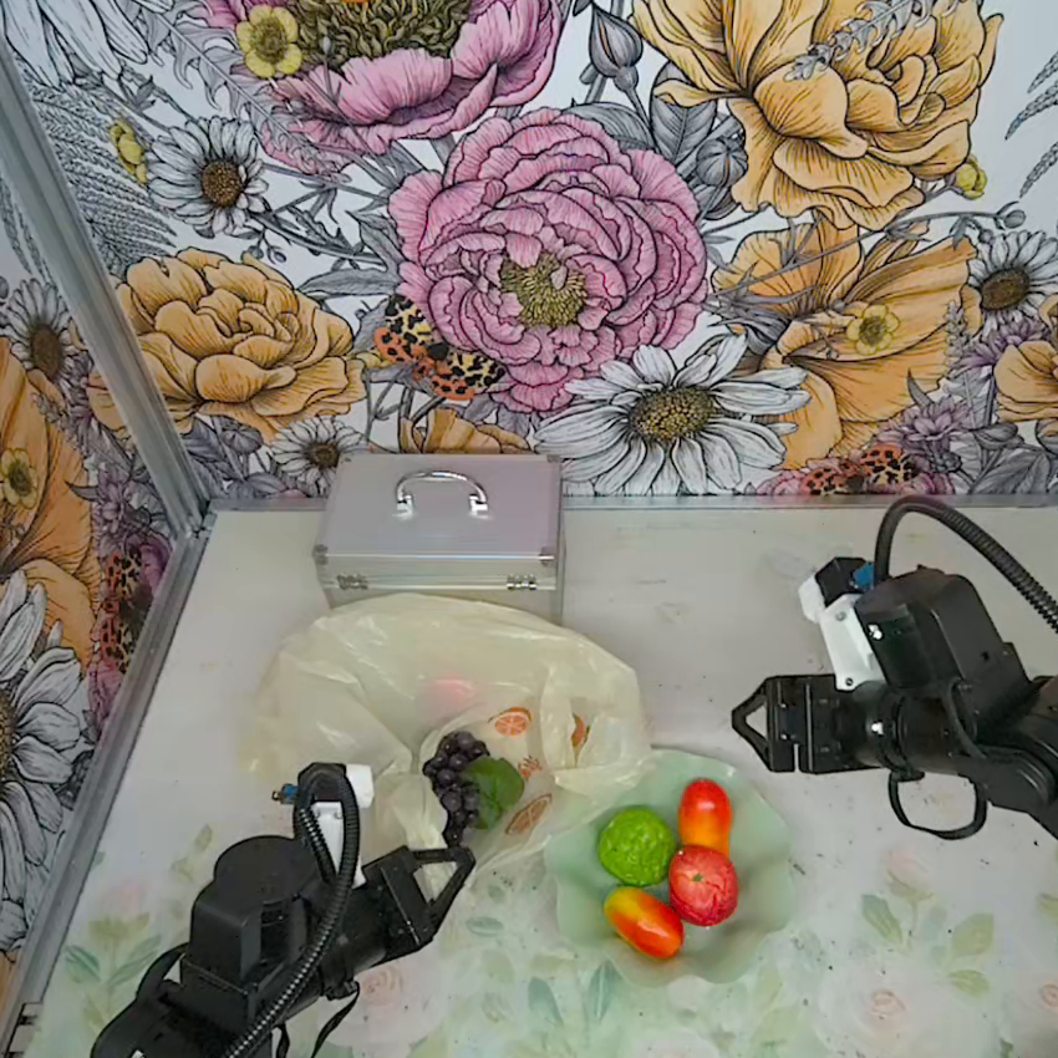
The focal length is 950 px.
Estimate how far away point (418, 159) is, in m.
0.949
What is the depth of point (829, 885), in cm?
91.9
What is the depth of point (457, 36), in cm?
86.3
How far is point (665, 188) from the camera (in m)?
0.967
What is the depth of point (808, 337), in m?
1.100
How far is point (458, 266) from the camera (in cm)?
103.6
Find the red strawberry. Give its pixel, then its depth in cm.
(705, 888), 84.3 cm
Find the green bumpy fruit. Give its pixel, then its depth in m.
(634, 844), 0.873 m
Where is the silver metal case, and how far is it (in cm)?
(392, 524), 101.6 cm
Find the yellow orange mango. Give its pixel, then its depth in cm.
(645, 921), 83.9 cm
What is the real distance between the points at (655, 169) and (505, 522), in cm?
38.9
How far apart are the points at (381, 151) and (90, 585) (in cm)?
56.4
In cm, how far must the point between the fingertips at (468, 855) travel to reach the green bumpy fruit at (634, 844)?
19.0
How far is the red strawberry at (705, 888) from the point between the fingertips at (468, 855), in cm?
22.9
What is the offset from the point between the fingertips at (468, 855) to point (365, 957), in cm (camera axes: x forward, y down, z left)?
-10.5, 3.9, 5.4
